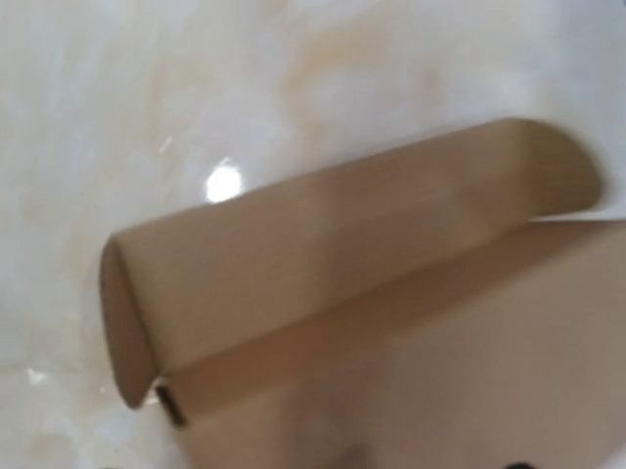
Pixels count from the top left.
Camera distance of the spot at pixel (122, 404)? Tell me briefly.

About 15.1 centimetres from the camera.

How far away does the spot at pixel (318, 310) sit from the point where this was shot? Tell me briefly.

16.9 centimetres.

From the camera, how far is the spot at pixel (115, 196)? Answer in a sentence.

It's roughly 15.2 centimetres from the lens.

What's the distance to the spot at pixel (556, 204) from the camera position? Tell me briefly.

Somewhere near 20.3 centimetres.

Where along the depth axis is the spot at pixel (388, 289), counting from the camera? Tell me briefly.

17.3 centimetres or so.

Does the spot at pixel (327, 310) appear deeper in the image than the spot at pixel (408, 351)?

Yes.

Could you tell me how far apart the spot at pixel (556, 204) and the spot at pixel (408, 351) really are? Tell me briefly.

Roughly 11.4 centimetres in a straight line.

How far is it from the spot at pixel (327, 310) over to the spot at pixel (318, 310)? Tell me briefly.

About 0.3 centimetres apart.

